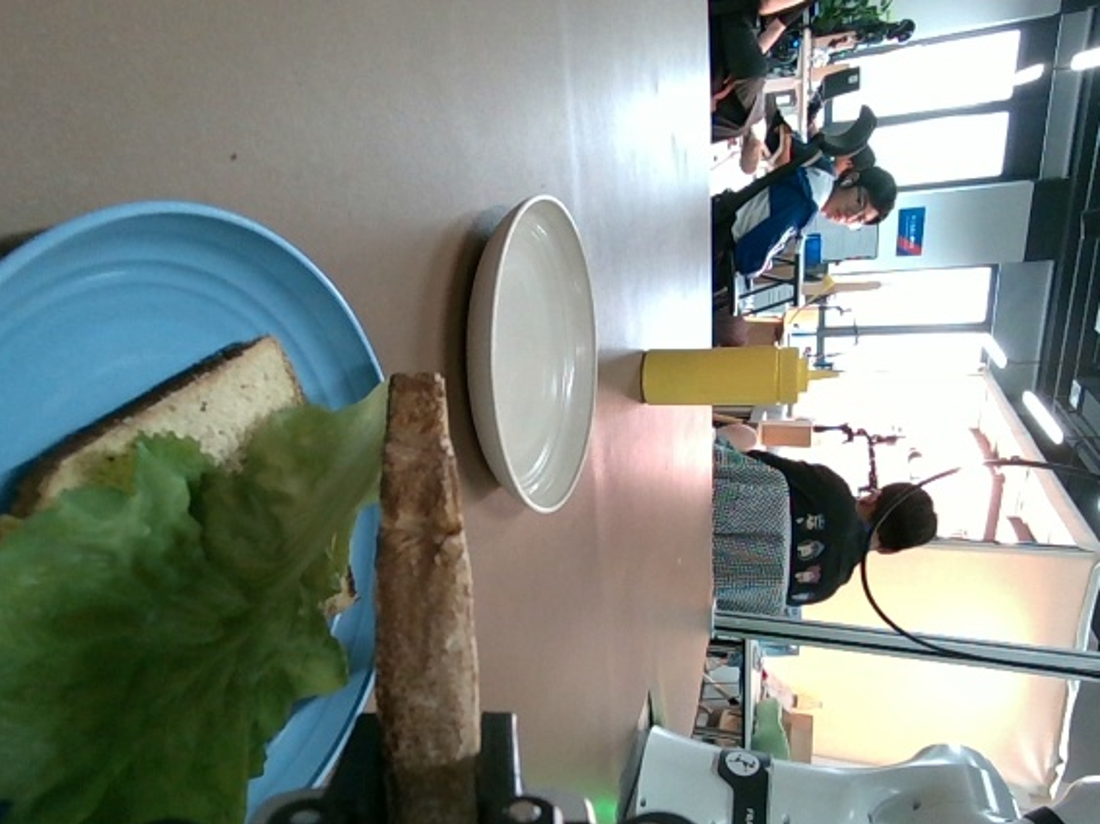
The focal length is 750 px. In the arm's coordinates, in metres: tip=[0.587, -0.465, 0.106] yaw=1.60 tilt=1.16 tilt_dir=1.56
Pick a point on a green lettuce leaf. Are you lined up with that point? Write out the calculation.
Green lettuce leaf: at (132, 640)
Going straight down, the gripper lands at: (171, 701)
Gap right in the image ≈ -0.006 m
Gap up in the image ≈ 0.018 m
Image right, in the arm's axes = (cos(yaw), sin(yaw)) = (cos(1.60), sin(1.60)) = (-0.029, 1.000)
Image up, in the arm's axes = (-sin(yaw), cos(yaw)) = (-1.000, -0.029)
Move = gap right * image right + gap up * image up = -0.006 * (-0.029, 1.000) + 0.018 * (-1.000, -0.029) = (-0.018, -0.007) m
Goal = tip + move = (0.587, -0.465) + (-0.018, -0.007) = (0.569, -0.472) m
Length of the move = sqrt((-0.018)^2 + (-0.007)^2) = 0.019 m
Lined up (within 0.02 m)? 0.019 < 0.02, so yes
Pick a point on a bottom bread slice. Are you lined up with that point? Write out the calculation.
Bottom bread slice: at (169, 417)
Going straight down, the gripper lands at: (171, 701)
Gap right in the image ≈ 0.026 m
Gap up in the image ≈ 0.073 m
Image right, in the arm's axes = (cos(yaw), sin(yaw)) = (cos(1.60), sin(1.60)) = (-0.029, 1.000)
Image up, in the arm's axes = (-sin(yaw), cos(yaw)) = (-1.000, -0.029)
Move = gap right * image right + gap up * image up = 0.026 * (-0.029, 1.000) + 0.073 * (-1.000, -0.029) = (-0.074, 0.024) m
Goal = tip + move = (0.587, -0.465) + (-0.074, 0.024) = (0.513, -0.441) m
Length of the move = sqrt((-0.074)^2 + 0.024^2) = 0.078 m
Lined up (within 0.02 m)? 0.078 >= 0.02, so no
